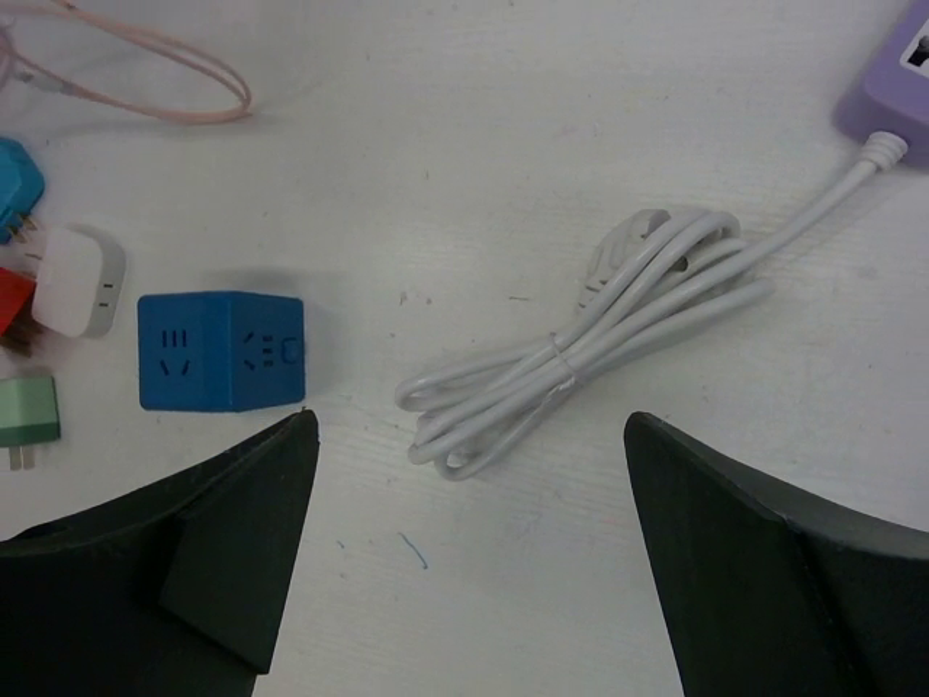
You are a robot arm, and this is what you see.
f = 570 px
In this photo, the way the blue cube socket @ x=218, y=352 must go, left or right, to reach the small green plug @ x=31, y=421 is left.
To avoid the white plug @ x=82, y=269, the gripper should sidestep right.
The vertical direction in the picture that takes the white plug @ x=82, y=269 to the small green plug @ x=31, y=421 is down.
